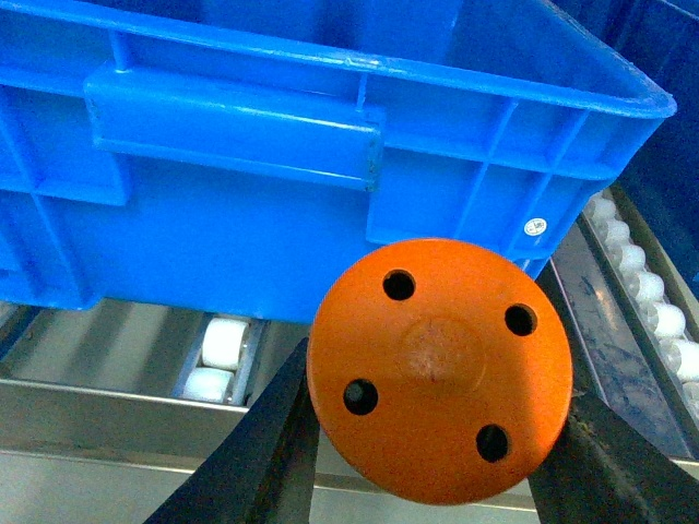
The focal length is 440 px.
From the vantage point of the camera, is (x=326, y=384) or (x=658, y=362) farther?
(x=658, y=362)

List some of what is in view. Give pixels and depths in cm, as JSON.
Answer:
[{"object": "orange cap", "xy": [439, 368], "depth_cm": 7.1}, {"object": "blue crate", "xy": [274, 164], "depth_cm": 15.0}]

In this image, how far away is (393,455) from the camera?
6.9 cm

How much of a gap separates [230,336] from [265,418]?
0.191 m

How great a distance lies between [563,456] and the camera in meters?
0.073

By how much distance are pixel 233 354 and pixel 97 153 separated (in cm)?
12.9

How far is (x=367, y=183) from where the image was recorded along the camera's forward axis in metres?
0.153

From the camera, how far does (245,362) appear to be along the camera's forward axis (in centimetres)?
25.1

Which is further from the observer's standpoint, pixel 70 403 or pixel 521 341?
pixel 70 403

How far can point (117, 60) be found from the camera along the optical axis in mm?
138

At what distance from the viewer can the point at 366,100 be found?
0.490 feet

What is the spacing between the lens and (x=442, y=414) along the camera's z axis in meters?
0.070

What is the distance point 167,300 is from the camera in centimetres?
23.2

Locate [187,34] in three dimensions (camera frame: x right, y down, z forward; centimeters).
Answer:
(-5.3, -7.3, 13.4)

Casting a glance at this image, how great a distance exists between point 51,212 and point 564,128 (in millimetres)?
211

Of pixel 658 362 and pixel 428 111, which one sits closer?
pixel 428 111

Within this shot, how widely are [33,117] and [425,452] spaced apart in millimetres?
179

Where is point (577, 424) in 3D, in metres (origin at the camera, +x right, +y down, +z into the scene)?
(0.036, 0.025, 0.071)
